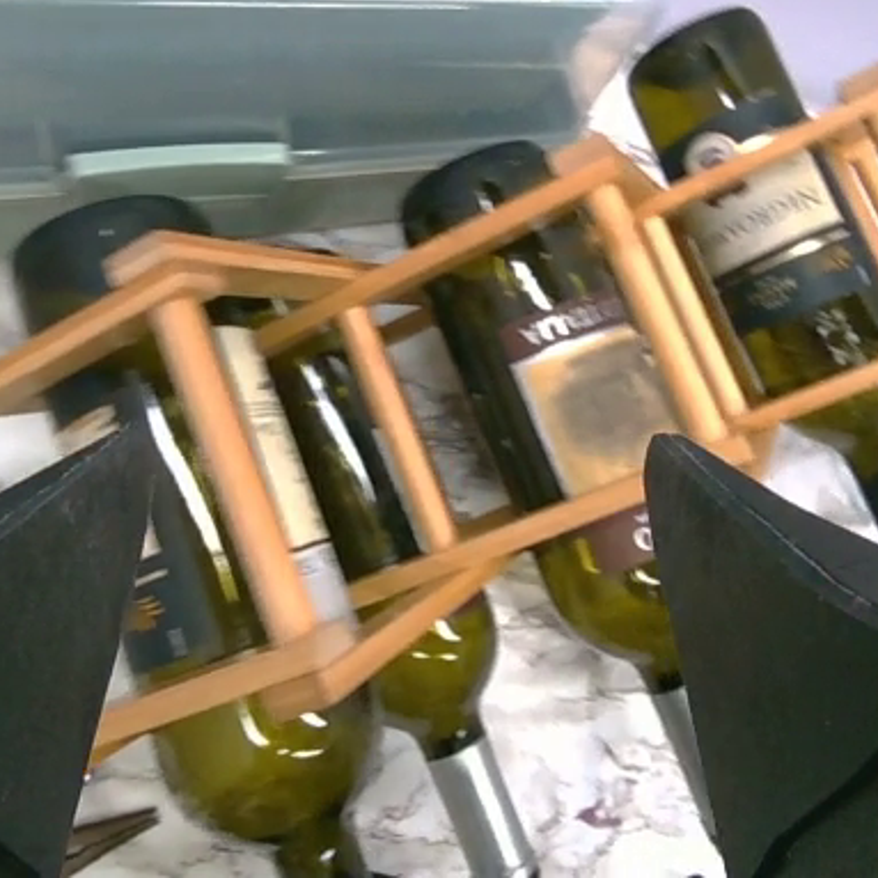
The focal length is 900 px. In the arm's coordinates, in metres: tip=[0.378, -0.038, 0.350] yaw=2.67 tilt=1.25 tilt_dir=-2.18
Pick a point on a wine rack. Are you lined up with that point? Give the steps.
Wine rack: pixel (310, 661)
Going straight down, the gripper lands at: (273, 530)
Offset right in the image ≈ 0.011 m
Offset up in the image ≈ -0.033 m
Image right, in the arm's axes = (cos(yaw), sin(yaw)) = (cos(2.67), sin(2.67)) = (-0.891, 0.454)
Image up, in the arm's axes = (-sin(yaw), cos(yaw)) = (-0.454, -0.891)
Move = offset right × image right + offset up × image up = 0.011 × (-0.891, 0.454) + (-0.033) × (-0.454, -0.891) = (0.005, 0.034) m
Target = tip + move = (0.378, -0.038) + (0.005, 0.034) = (0.383, -0.004) m
Length of the move = √(0.005² + 0.034²) = 0.034 m
Lined up (within 0.02 m)? 0.034 ≥ 0.02, so no
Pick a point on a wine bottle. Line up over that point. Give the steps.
Wine bottle: pixel (551, 356)
Going straight down, the gripper lands at: (273, 530)
Offset right in the image ≈ 0.111 m
Offset up in the image ≈ 0.077 m
Image right, in the arm's axes = (cos(yaw), sin(yaw)) = (cos(2.67), sin(2.67)) = (-0.891, 0.454)
Image up, in the arm's axes = (-sin(yaw), cos(yaw)) = (-0.454, -0.891)
Move = offset right × image right + offset up × image up = 0.111 × (-0.891, 0.454) + 0.077 × (-0.454, -0.891) = (-0.134, -0.018) m
Target = tip + move = (0.378, -0.038) + (-0.134, -0.018) = (0.244, -0.056) m
Length of the move = √((-0.134)² + (-0.018)²) = 0.135 m
Lined up before the move (within 0.02 m)? 0.135 ≥ 0.02, so no
